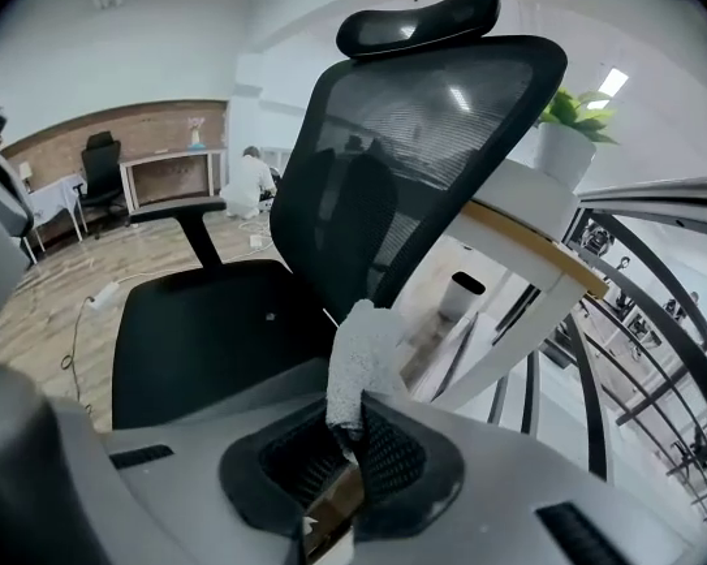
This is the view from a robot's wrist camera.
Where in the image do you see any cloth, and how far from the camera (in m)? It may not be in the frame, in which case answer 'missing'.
[362, 357], 0.107m

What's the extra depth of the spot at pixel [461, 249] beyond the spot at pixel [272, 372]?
Measured from the camera, the spot at pixel [461, 249] sits behind the spot at pixel [272, 372] by 2.161m.

